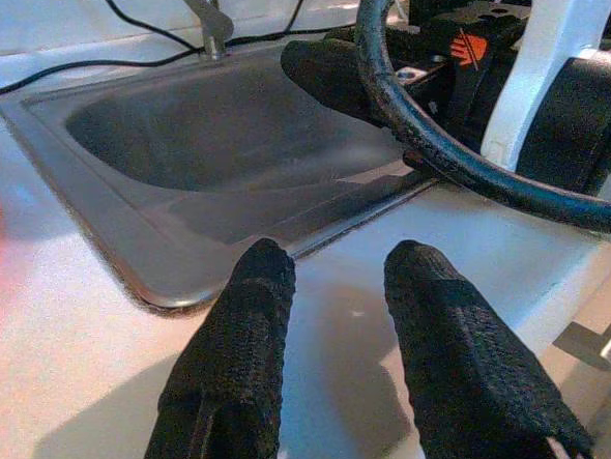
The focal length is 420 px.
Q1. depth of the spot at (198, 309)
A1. 13.9 cm

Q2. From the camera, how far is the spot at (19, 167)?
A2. 26.9 cm

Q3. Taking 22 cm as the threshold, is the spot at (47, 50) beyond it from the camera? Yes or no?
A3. Yes

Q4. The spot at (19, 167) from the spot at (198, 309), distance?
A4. 21.0 cm

